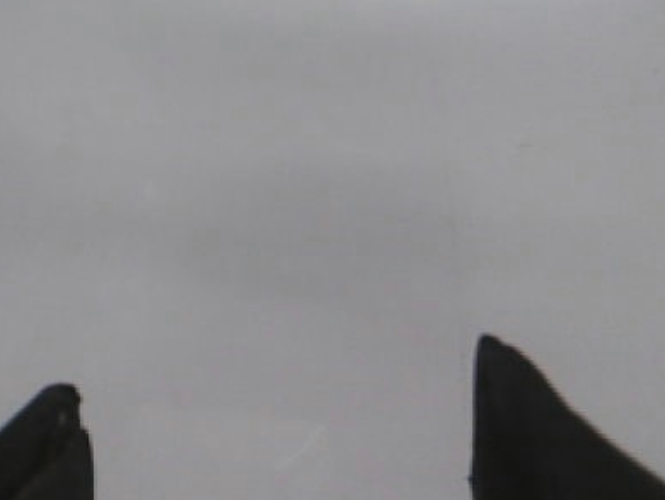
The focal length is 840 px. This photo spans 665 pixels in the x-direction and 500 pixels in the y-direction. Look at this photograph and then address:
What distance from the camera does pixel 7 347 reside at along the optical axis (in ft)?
1.255

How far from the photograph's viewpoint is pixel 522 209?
339 millimetres

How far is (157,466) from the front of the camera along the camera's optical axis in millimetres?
389

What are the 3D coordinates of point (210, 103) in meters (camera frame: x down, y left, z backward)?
(-0.060, 0.049, -0.336)

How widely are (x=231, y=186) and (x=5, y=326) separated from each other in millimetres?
129

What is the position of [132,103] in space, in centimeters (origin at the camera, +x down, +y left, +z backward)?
(-6.0, 8.3, -33.9)

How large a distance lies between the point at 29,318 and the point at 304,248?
13.2cm

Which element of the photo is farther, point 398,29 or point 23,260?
point 23,260

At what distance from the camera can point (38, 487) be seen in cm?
9.3

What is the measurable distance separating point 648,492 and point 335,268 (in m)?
0.268

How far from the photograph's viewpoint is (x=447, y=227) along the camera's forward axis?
0.343 metres

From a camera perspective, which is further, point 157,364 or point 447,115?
point 157,364

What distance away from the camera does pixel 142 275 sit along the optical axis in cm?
36.0

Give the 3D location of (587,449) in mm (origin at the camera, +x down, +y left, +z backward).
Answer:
(21, -27, -93)

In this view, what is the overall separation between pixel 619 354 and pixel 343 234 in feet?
0.395

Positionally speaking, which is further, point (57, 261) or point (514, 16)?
point (57, 261)

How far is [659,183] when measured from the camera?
0.333 m

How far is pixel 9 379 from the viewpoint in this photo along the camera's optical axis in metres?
0.388

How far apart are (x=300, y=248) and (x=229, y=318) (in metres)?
0.045

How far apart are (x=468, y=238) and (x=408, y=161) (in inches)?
1.55

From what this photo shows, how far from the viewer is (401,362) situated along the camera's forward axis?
360 mm
